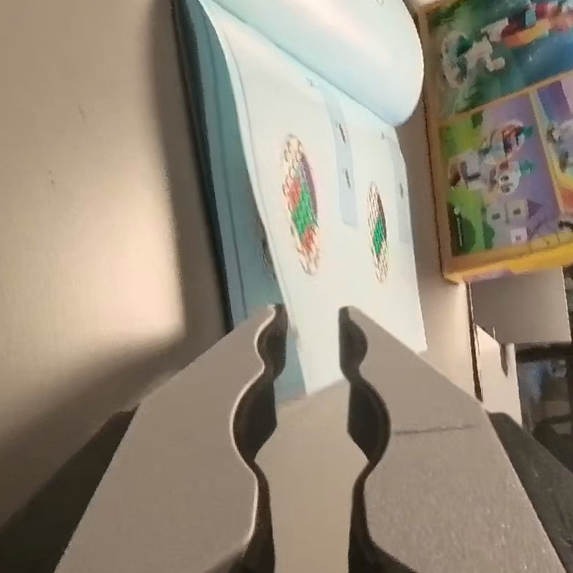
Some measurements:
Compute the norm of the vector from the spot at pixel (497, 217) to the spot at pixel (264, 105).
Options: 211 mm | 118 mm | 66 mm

211 mm

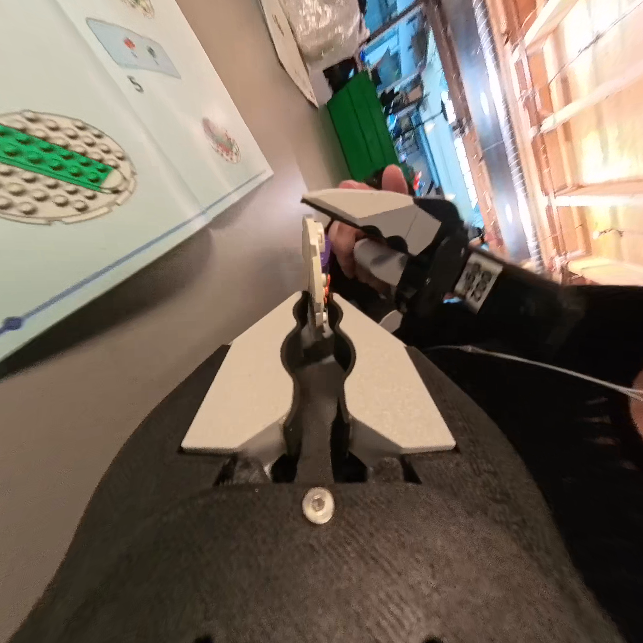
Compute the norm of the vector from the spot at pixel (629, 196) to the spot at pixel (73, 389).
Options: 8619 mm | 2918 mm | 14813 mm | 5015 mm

5015 mm

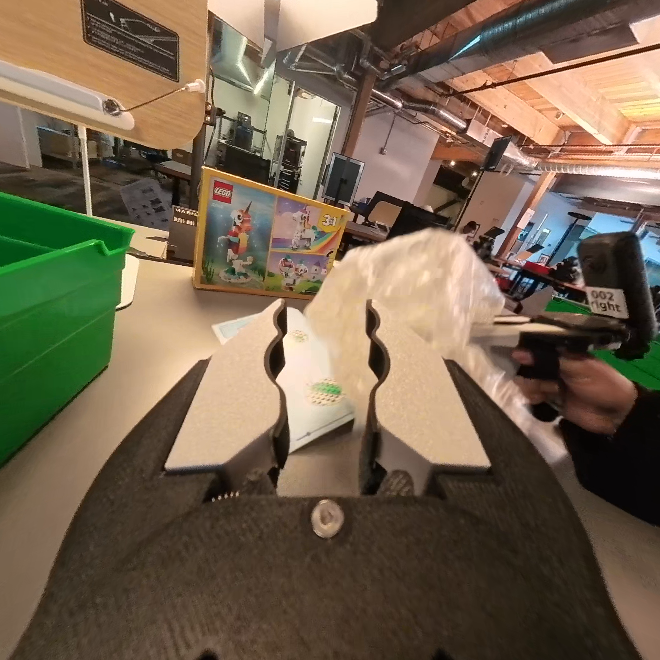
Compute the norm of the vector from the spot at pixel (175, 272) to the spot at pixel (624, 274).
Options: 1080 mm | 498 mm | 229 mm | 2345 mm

498 mm

